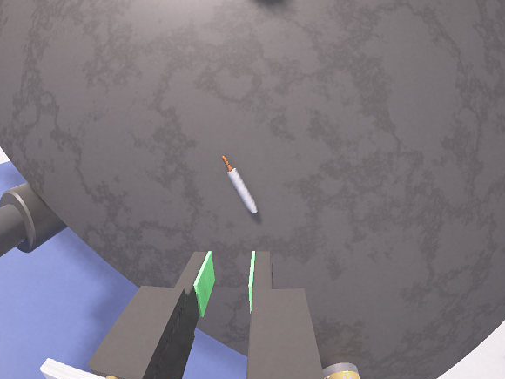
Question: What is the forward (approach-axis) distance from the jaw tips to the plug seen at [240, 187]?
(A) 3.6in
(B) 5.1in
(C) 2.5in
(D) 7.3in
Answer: A

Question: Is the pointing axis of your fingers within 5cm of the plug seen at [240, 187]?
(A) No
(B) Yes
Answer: B

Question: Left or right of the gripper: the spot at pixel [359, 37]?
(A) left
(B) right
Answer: B

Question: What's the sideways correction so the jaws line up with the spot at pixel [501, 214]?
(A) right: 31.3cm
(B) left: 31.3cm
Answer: A

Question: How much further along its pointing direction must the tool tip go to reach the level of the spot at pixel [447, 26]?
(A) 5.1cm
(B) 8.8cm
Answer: B

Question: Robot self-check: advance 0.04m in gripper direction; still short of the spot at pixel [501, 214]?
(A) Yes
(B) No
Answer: A

